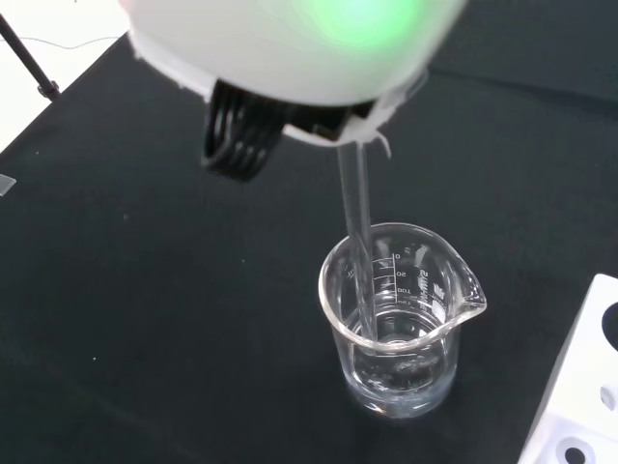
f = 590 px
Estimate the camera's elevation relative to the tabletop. 13.0 inches
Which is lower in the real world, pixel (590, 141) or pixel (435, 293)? pixel (590, 141)
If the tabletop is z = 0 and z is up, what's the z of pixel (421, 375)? 2.3 inches
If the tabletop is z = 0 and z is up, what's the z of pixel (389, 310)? 1.3 inches
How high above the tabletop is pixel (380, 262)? 2.7 inches
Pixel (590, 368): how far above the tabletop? 3.4 inches
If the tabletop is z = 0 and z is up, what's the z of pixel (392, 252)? 3.0 inches
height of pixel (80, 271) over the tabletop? 0.0 inches
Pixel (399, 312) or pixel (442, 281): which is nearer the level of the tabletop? pixel (399, 312)
